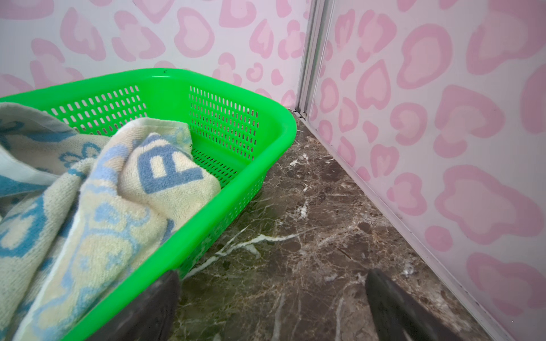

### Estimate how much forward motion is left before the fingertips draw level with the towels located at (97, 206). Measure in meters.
0.04

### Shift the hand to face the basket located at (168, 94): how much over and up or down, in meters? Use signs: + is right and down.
-0.16, -0.05

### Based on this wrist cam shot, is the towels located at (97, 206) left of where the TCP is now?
yes

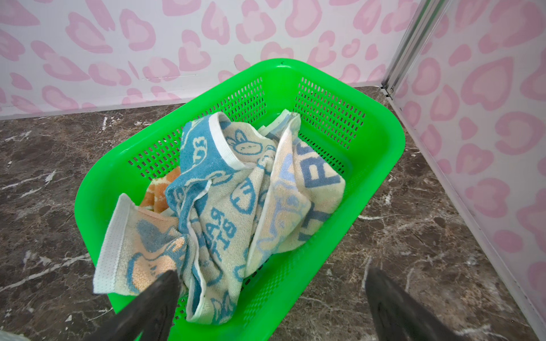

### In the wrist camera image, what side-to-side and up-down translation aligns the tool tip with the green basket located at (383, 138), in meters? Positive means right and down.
0.15, -0.01

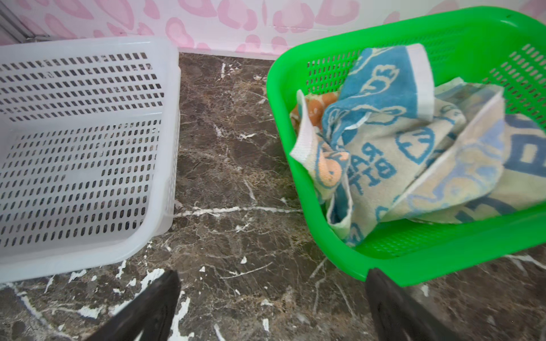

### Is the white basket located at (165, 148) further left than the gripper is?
yes

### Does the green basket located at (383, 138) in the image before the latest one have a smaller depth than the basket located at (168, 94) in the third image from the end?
yes

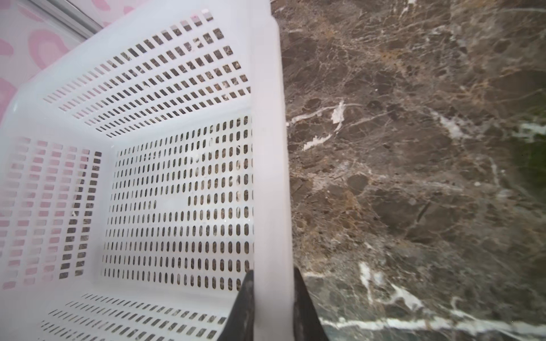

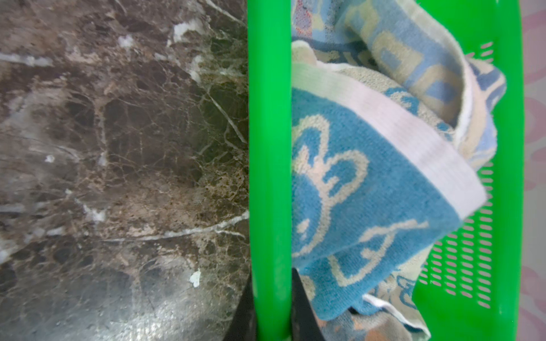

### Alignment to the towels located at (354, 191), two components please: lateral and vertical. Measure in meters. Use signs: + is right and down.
0.04, -0.04

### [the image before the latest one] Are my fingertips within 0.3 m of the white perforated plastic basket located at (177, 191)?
yes

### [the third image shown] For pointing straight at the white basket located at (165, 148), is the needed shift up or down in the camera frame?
up

